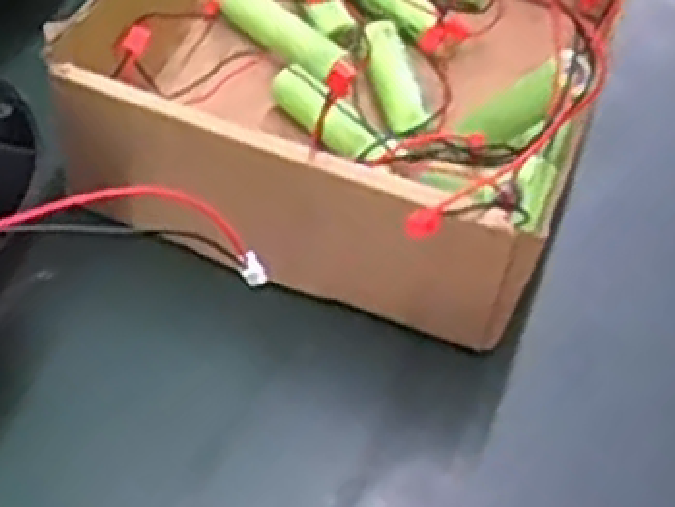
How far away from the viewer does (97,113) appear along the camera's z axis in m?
0.319

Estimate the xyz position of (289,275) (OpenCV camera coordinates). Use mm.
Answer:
(-14, 6, 344)

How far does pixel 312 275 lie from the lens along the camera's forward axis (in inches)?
13.38

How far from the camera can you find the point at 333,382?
1.092 ft

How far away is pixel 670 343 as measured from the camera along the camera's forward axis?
0.358m

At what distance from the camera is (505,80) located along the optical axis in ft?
1.395

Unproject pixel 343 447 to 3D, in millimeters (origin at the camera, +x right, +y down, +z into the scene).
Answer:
(1, 50, 323)

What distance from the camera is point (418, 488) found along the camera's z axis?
0.318 m

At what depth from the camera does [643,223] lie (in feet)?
1.259

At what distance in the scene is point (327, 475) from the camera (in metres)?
0.319

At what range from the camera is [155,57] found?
1.341 feet
